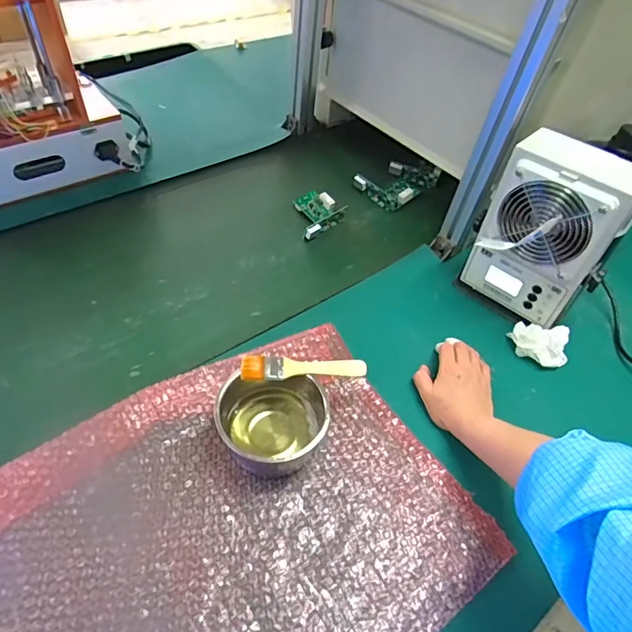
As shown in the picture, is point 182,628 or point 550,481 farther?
point 182,628

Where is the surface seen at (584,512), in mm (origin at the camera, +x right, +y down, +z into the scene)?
(179, 131, 309)

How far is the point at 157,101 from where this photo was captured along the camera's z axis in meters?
1.073

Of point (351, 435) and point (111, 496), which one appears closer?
point (111, 496)

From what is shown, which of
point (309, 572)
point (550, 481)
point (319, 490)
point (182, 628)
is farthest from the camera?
point (319, 490)

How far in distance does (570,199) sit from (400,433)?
13.77 inches

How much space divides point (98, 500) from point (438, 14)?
0.789 meters

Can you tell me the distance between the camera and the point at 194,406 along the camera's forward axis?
56.5 centimetres

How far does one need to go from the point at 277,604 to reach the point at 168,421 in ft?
0.750

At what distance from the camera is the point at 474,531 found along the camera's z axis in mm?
503

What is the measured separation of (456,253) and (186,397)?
19.41 inches

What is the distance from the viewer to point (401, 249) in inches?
31.92

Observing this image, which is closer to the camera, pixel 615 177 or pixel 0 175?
pixel 615 177

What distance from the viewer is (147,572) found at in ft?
1.483

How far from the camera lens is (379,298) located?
32.32 inches

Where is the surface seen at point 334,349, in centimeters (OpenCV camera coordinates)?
(2.5, 4.5, 61.8)

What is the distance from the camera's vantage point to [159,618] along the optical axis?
16.87 inches

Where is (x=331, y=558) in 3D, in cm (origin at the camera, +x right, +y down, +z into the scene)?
(1.6, 25.0, 47.7)

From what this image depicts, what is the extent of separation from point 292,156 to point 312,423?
0.651 m

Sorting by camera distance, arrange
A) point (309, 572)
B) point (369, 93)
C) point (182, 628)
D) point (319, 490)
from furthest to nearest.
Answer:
point (369, 93)
point (319, 490)
point (309, 572)
point (182, 628)

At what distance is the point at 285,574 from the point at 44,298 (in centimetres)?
49.3

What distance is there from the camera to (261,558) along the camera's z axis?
469 mm

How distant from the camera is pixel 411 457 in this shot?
0.557 meters
